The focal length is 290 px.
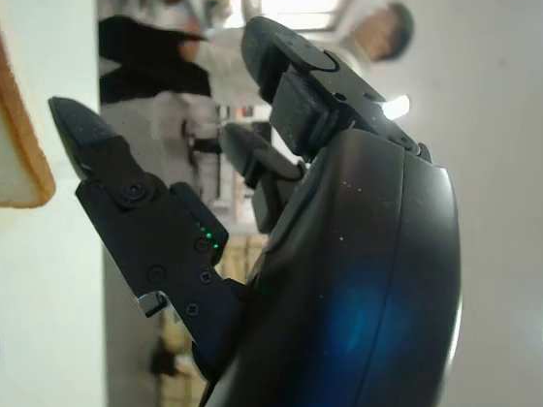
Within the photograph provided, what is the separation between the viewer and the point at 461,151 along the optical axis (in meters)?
2.301

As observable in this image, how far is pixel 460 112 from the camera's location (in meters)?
2.274

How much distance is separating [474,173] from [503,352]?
4.196 ft

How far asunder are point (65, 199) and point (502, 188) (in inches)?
100.01

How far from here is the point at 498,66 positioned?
80.04 inches

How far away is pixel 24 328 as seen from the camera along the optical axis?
0.337m

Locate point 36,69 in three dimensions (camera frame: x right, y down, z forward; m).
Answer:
(-0.290, -0.166, 0.333)

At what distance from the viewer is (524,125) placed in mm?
1956

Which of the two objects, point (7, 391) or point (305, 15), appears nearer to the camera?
point (7, 391)

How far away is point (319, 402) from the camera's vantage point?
0.158 ft

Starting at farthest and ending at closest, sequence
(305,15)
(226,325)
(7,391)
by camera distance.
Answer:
(305,15)
(7,391)
(226,325)

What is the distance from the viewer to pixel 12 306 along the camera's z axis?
1.043 ft

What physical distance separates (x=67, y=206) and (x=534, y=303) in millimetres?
2643

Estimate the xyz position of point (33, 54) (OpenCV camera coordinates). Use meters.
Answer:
(-0.290, -0.182, 0.327)

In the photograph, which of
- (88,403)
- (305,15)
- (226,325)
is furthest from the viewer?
(305,15)

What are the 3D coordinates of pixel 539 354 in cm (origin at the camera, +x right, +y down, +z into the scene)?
(174.4, 98.1, 197.2)

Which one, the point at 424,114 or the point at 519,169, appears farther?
the point at 424,114

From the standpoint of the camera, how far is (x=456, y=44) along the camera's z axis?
7.354ft

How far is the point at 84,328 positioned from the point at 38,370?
0.313 ft

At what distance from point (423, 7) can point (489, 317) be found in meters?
2.463

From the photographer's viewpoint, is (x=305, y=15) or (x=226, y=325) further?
(x=305, y=15)

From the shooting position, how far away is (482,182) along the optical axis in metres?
2.199

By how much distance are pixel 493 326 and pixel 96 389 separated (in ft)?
8.567
